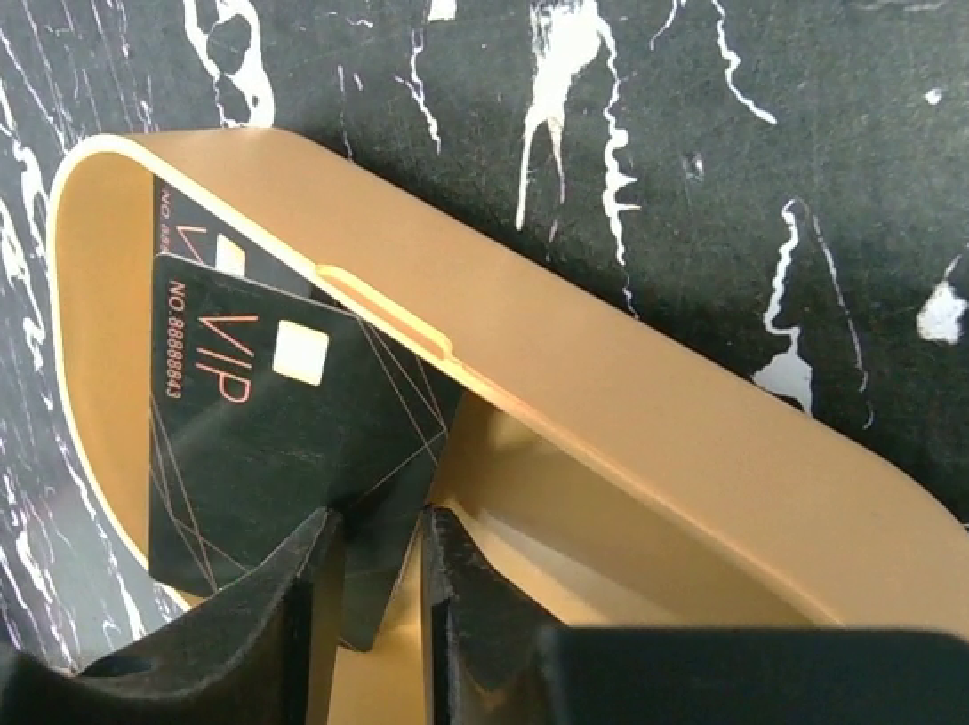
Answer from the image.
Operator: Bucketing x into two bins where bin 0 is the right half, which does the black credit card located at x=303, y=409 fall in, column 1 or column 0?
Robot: column 1
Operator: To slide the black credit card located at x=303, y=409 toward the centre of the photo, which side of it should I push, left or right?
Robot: left
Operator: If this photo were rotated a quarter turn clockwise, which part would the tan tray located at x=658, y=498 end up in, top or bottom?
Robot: bottom
